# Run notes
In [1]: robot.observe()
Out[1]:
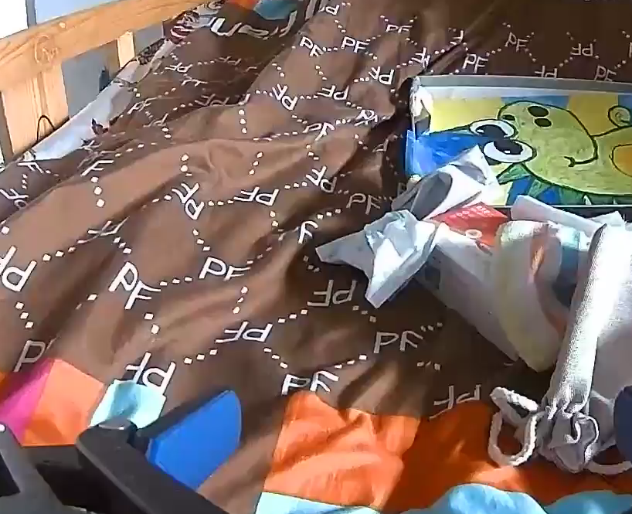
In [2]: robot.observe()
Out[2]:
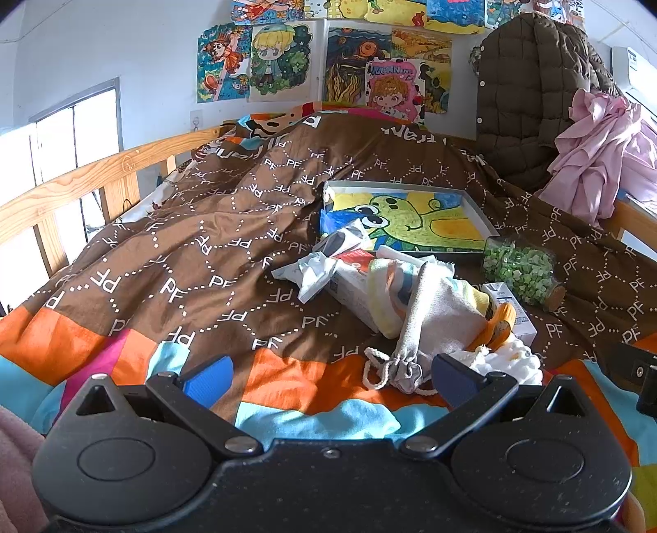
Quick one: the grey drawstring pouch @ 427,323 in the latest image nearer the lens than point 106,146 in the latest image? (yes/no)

yes

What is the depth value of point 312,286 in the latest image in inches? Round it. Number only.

16

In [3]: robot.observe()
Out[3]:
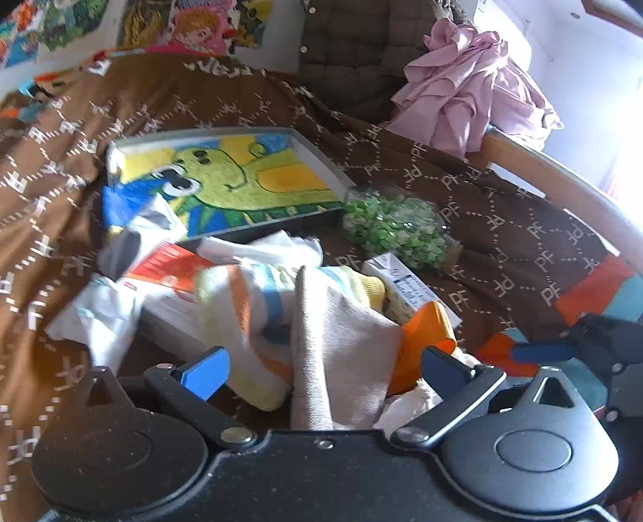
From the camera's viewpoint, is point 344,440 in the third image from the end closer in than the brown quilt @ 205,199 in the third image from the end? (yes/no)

yes

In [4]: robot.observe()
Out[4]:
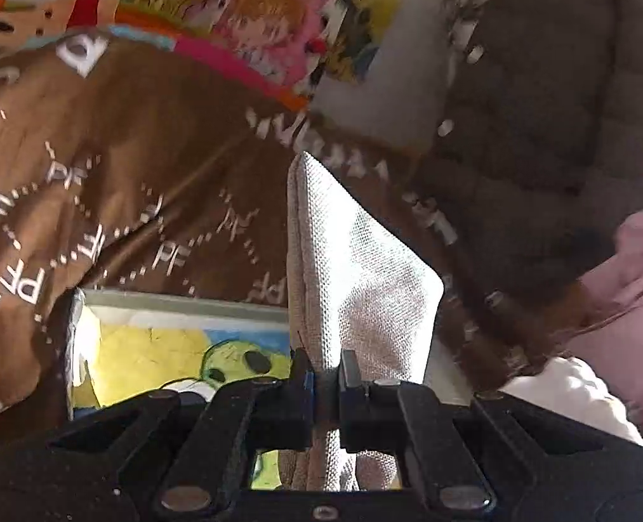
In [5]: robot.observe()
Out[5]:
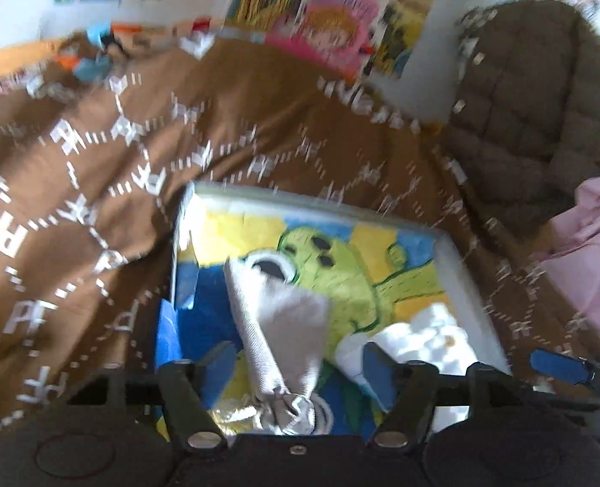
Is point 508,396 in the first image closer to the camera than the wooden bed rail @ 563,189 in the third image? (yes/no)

yes

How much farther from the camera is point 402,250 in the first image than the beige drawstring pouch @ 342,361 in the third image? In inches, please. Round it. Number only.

8

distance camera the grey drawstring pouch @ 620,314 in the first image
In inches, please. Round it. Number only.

13

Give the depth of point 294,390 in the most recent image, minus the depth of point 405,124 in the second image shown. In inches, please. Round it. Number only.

-25

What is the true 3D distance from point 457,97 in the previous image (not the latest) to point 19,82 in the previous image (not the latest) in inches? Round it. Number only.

26

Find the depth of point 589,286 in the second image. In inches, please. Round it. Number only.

16

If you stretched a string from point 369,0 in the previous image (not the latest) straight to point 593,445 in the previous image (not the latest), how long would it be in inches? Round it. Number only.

39

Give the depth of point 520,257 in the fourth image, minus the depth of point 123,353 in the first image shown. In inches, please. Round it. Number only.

15

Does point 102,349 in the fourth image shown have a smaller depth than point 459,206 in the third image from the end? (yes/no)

yes

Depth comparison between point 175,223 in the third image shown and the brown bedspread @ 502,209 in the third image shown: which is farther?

brown bedspread @ 502,209 in the third image shown

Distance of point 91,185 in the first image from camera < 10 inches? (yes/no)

no

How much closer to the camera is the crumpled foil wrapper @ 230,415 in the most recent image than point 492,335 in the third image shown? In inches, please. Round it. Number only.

6

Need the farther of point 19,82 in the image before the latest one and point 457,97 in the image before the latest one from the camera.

point 457,97 in the image before the latest one

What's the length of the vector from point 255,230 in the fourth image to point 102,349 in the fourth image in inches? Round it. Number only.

8

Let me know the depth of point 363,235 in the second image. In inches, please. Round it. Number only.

19

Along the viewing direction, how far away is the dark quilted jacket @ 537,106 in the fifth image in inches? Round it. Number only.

20

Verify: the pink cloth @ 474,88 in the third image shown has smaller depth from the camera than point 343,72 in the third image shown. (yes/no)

yes

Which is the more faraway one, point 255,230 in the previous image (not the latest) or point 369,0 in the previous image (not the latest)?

point 369,0 in the previous image (not the latest)

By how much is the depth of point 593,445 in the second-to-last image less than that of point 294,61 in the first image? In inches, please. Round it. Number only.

22

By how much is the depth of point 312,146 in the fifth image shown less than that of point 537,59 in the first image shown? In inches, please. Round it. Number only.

12

